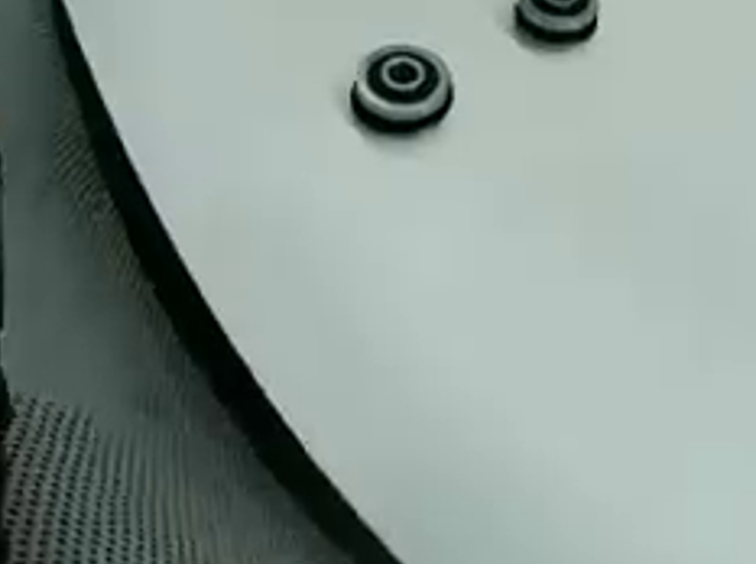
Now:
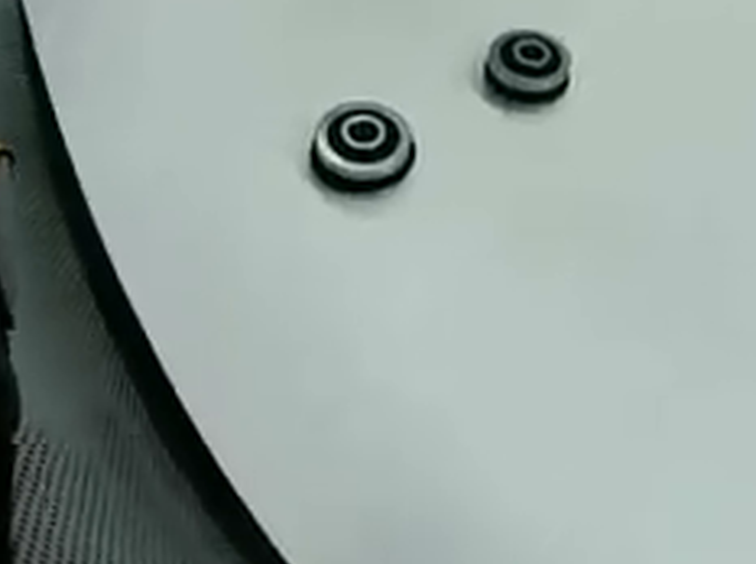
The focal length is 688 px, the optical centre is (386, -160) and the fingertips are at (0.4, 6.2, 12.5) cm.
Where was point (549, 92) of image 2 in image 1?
[578, 32]
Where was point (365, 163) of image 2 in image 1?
[404, 104]
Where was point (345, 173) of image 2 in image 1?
[385, 114]
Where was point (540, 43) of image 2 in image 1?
out of view
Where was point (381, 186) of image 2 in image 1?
[419, 126]
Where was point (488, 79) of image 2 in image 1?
[519, 20]
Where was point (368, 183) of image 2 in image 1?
[407, 124]
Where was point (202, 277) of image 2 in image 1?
[248, 222]
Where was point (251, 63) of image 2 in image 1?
[284, 12]
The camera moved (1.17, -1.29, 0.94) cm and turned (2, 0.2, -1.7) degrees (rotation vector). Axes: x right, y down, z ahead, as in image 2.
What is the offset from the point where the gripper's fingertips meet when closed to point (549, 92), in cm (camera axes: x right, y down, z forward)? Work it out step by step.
Match in image 1: (578, 32)
Lens distortion: too large to triangulate
Depth ≈ 30.9 cm
Right of the camera ≈ 7.9 cm
Down from the camera ≈ 12.1 cm
From the fingertips = (right, down, depth) - fingertips = (7.9, 12.1, 30.9) - (0.4, 6.2, 12.5) = (7.5, 5.9, 18.4) cm
If I closed now, would that point be between the fingertips? no
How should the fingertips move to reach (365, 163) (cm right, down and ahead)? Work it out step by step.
Match in image 1: (404, 104)
Lens distortion: too large to triangulate
Depth ≈ 26.3 cm
Right of the camera ≈ -0.9 cm
Down from the camera ≈ 13.4 cm
From the fingertips = (right, down, depth) - fingertips = (-0.9, 13.4, 26.3) - (0.4, 6.2, 12.5) = (-1.3, 7.2, 13.8) cm
If I closed now, would that point be between the fingertips? no
